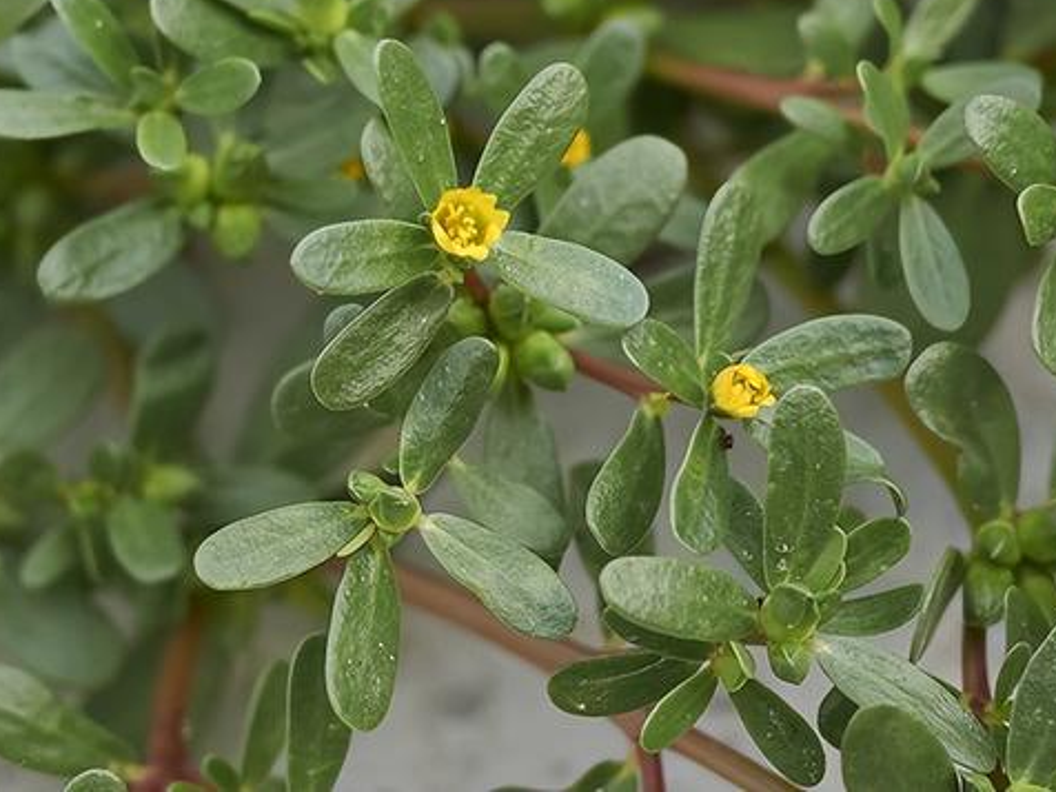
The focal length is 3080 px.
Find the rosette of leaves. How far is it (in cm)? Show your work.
Location: (777, 620)
Edges: (564, 708), (906, 549)
Size in the image = √((906 − 564)² + (708 − 549)²) = 377 px
True size ≈ 4.0 cm
Distance from the camera = focal length × true size / size in the image = 3080 × 4.0 / 377 = 32.7 cm
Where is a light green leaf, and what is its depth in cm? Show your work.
Location: (364, 640)
Edges: (358, 728), (373, 540)
Size in the image = √((373 − 358)² + (728 − 540)²) = 189 px
True size ≈ 2.0 cm
Distance from the camera = focal length × true size / size in the image = 3080 × 2.0 / 189 = 32.6 cm
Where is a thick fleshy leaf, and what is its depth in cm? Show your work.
Location: (801, 482)
Edges: (790, 582), (810, 387)
Size in the image = √((810 − 790)² + (582 − 387)²) = 196 px
True size ≈ 2.1 cm
Distance from the camera = focal length × true size / size in the image = 3080 × 2.1 / 196 = 33.0 cm
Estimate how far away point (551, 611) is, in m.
0.33
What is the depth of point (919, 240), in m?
0.35
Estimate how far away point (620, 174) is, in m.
0.35
